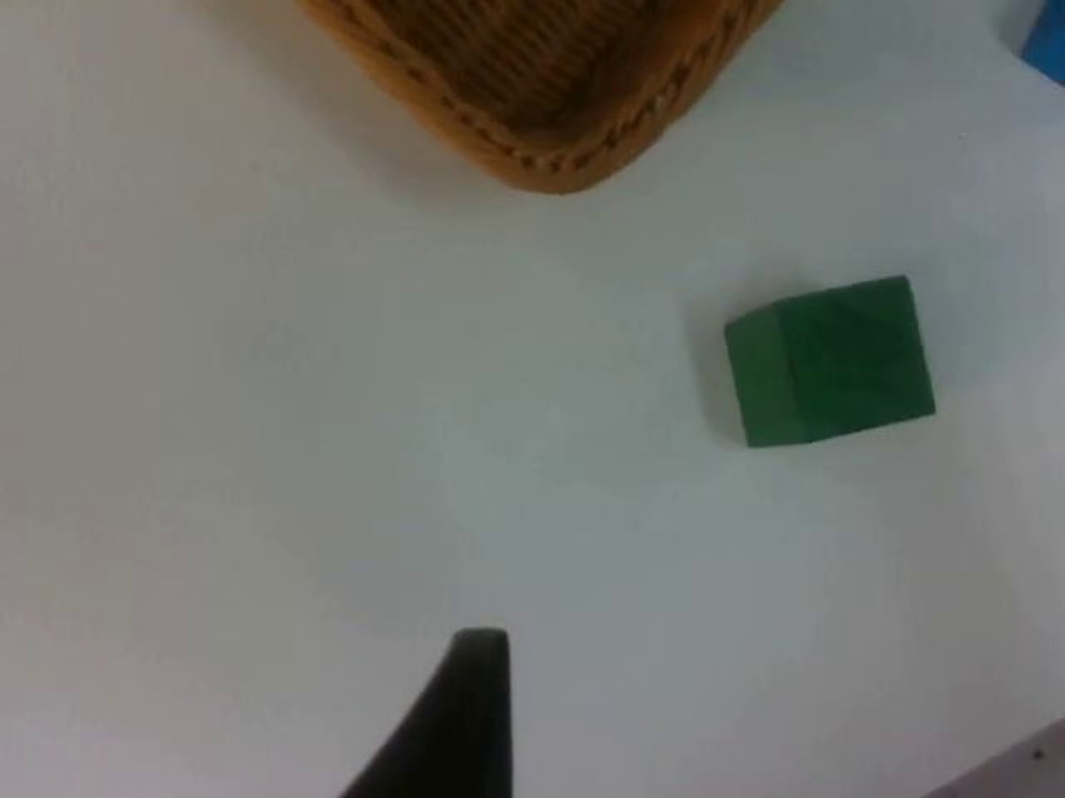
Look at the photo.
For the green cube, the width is 0.066 metres.
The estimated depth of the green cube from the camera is 0.338 metres.
